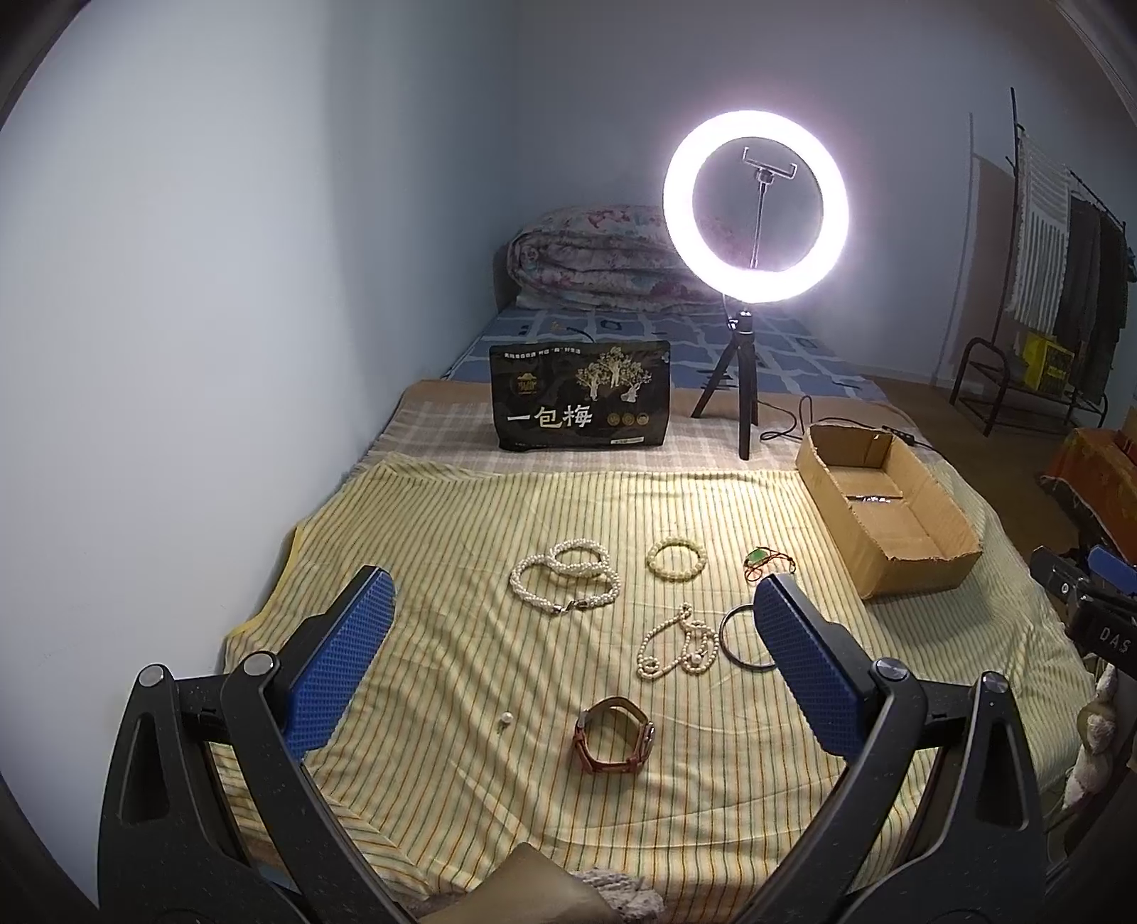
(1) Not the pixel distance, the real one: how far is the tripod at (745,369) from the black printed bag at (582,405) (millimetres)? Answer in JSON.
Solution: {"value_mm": 240}
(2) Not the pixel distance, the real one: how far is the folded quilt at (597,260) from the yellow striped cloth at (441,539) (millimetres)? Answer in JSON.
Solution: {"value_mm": 1056}
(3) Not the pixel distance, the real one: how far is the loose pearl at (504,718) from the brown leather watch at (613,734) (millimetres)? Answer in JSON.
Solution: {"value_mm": 83}
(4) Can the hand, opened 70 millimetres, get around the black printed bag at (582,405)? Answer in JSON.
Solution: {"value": false}
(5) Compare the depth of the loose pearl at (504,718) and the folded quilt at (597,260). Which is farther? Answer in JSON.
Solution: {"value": "folded quilt"}
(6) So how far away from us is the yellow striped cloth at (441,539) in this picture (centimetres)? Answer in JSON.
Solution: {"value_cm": 45}
